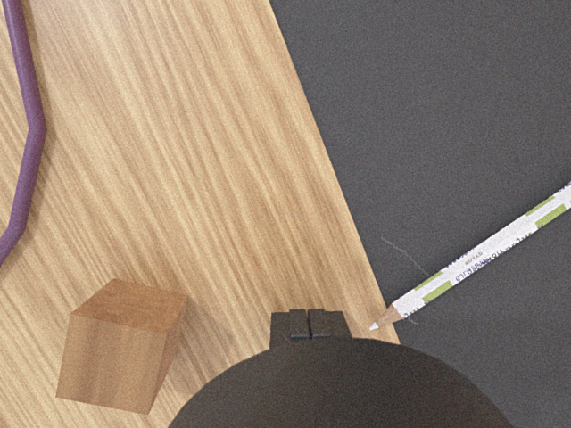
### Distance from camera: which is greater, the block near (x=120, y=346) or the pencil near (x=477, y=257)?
the pencil

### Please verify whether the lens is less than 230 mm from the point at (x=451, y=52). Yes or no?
yes

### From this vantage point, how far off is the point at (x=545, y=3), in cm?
12.7 cm

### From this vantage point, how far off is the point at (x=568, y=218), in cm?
14.3 cm

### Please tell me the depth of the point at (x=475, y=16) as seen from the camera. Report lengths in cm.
12.7 cm

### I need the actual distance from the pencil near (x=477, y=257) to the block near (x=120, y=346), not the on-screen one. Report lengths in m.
0.135 m

